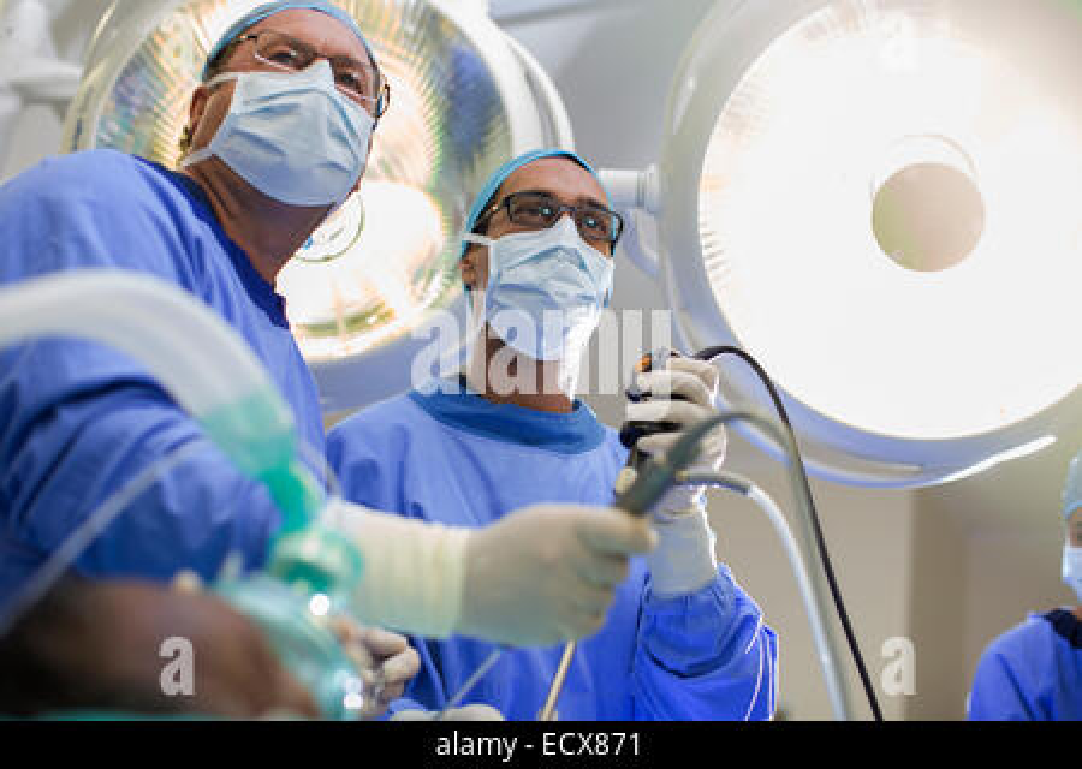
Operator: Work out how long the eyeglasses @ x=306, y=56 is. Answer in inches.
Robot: 6.3 in.
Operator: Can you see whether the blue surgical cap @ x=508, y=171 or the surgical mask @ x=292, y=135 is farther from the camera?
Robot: The blue surgical cap.
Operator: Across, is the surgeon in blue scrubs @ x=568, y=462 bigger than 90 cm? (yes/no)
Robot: No.
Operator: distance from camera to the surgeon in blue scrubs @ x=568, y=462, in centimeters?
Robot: 163.2 cm.
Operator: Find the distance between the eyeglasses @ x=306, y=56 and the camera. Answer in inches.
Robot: 58.8 in.
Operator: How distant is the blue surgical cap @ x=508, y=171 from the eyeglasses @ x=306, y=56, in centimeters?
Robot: 31.3 cm.
